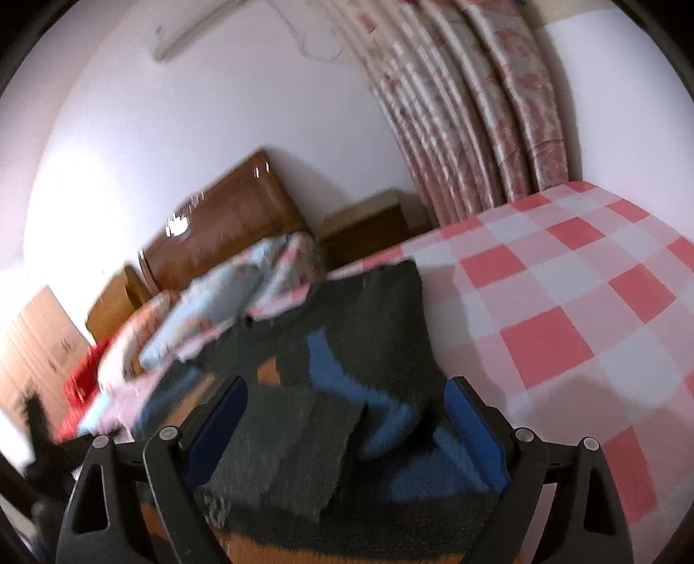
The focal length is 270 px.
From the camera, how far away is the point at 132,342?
98.2 centimetres

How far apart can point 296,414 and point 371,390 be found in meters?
0.06

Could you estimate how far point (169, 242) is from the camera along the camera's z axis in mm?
1690

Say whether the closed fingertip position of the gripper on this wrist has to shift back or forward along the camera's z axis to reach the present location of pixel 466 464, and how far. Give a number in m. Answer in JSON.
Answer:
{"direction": "back", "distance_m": 0.022}

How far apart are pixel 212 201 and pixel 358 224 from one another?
39.69 inches

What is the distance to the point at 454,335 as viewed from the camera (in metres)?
0.19

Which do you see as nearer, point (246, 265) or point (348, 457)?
point (348, 457)

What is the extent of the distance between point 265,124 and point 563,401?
1751 millimetres

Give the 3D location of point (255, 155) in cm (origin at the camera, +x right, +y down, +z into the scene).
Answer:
(-54.5, -88.1, 137.4)

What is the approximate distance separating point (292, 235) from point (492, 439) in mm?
1627

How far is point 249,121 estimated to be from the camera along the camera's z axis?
128.5cm

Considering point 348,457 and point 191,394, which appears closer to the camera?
point 348,457

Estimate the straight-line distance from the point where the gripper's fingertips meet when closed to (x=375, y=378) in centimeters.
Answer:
4.3

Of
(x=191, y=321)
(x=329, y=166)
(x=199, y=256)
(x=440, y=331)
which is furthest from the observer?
(x=199, y=256)

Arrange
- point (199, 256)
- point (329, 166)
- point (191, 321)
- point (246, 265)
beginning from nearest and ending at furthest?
1. point (191, 321)
2. point (246, 265)
3. point (329, 166)
4. point (199, 256)

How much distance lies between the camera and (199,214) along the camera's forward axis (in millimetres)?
1575

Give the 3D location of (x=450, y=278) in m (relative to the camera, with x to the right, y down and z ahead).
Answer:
(0.102, -0.023, 0.248)

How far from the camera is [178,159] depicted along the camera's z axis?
4.580 ft

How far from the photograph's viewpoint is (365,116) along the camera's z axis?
1246 millimetres

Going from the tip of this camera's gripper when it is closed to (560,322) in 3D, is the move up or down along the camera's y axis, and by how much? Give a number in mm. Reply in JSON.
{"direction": "up", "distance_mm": 22}

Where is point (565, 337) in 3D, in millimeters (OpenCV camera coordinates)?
(150, 24, 136)

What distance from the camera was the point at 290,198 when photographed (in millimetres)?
1576

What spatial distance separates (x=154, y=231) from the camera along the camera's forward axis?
1695mm

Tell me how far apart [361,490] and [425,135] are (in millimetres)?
1007

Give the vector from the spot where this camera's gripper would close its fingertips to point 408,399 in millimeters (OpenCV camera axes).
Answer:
(34, 19, 13)

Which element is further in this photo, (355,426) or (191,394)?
(191,394)
